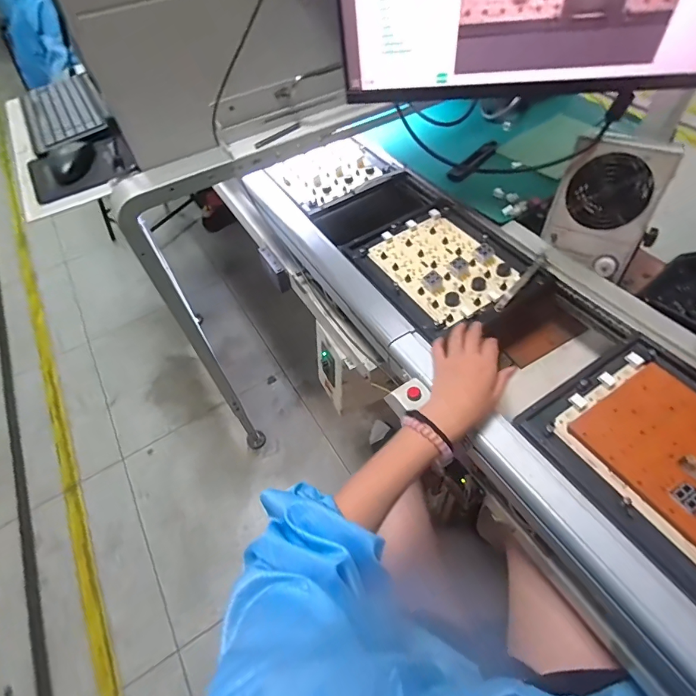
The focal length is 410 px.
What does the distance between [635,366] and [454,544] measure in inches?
15.28

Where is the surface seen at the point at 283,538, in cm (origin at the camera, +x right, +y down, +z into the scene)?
(-6.0, 17.7, 37.9)

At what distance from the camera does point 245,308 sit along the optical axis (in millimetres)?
1696

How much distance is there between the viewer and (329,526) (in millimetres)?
378

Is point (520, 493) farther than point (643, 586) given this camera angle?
Yes

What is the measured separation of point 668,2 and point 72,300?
217.5 cm

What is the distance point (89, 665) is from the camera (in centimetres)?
104.6

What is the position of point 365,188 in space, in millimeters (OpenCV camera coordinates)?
(36, -323, 828)

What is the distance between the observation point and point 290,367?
4.847ft

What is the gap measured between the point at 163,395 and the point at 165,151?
1.032 meters

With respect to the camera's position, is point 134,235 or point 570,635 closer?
point 570,635

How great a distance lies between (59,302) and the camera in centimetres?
185.8

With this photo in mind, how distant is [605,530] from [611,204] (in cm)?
49.0

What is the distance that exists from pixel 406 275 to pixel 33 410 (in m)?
1.584

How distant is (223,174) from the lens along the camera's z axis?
0.676 meters

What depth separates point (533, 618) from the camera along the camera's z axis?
56.0 cm

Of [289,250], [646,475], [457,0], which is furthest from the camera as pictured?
[289,250]

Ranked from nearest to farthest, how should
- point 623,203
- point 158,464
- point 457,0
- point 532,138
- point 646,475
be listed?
point 646,475 → point 457,0 → point 623,203 → point 532,138 → point 158,464

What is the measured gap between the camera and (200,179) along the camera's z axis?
0.670 meters

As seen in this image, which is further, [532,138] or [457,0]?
[532,138]

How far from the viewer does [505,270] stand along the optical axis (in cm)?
66.0

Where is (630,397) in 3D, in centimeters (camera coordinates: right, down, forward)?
(34.9, 6.1, 50.3)

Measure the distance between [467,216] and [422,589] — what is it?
2.093 feet
